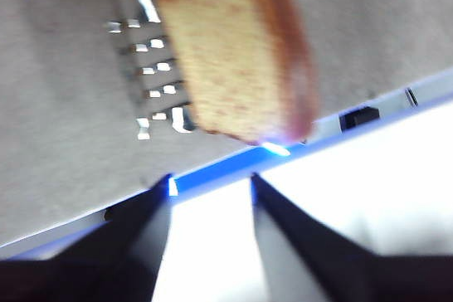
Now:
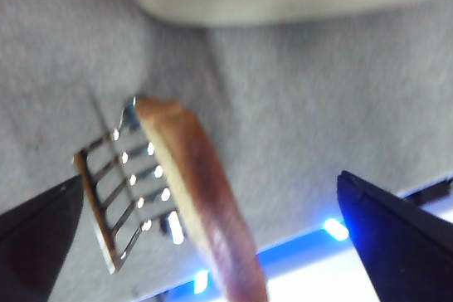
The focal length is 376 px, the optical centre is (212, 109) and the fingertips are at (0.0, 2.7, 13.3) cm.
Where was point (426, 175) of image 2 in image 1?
[403, 81]
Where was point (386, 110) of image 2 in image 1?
[378, 20]
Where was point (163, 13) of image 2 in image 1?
out of view
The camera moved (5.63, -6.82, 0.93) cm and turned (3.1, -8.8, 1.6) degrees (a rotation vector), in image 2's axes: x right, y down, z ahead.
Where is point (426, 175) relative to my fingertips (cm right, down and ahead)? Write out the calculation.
Match in image 1: (403, 81)
Lens distortion: small
With the camera's turn undone = (403, 81) rotated by (-3.1, 8.8, -1.6) degrees = (481, 93)
Disparity in y = 93 - 175 = -82 px
Pixels from centre = 93 - 109 = -16 px
Depth = (focal length * move down - pixels from centre * move ahead) / disparity = (376 * (-6.82) - (-16) * 0.93) / (-82) = (-2564.32 - (-14.88)) / (-82) = -2549.44 / (-82) = 31.1 cm
Right of the camera = (x - centre x) * depth / focal length = (426 - 212) * 31.1 / 376 = 17.7 cm
Down from the camera = (y - centre y) * depth / focal length = (175 - 109) * 31.1 / 376 = 5.5 cm
Offset = (right, down, depth) - fingertips = (17.7, 5.5, 31.1) - (0.0, 2.7, 13.3) = (17.7, 2.8, 17.8) cm
Is that point where the fingertips would close? no
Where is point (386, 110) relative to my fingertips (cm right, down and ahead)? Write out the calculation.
Match in image 1: (378, 20)
Lens distortion: small
With the camera's turn undone = (378, 20) rotated by (-3.1, 8.8, -1.6) degrees = (447, 29)
Disparity in y = 29 - 110 = -81 px
Pixels from centre = 29 - 109 = -80 px
Depth = (focal length * move down - pixels from centre * move ahead) / disparity = (376 * (-6.82) - (-80) * 0.93) / (-81) = (-2564.32 - (-74.4)) / (-81) = -2489.92 / (-81) = 30.7 cm
Right of the camera = (x - centre x) * depth / focal length = (386 - 212) * 30.7 / 376 = 14.2 cm
Down from the camera = (y - centre y) * depth / focal length = (110 - 109) * 30.7 / 376 = 0.1 cm
Offset = (right, down, depth) - fingertips = (14.2, 0.1, 30.7) - (0.0, 2.7, 13.3) = (14.2, -2.6, 17.4) cm
Is that point where the fingertips would close? no
